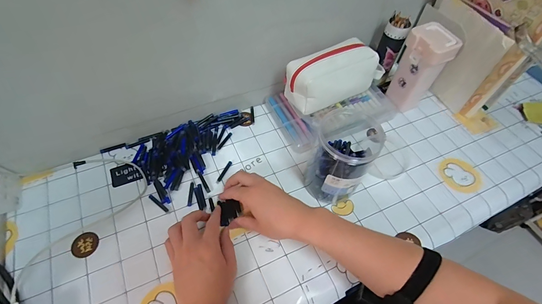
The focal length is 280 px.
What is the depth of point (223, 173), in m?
0.538
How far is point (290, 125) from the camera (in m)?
0.583
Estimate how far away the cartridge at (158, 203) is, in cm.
49.5
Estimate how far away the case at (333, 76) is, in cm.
56.0
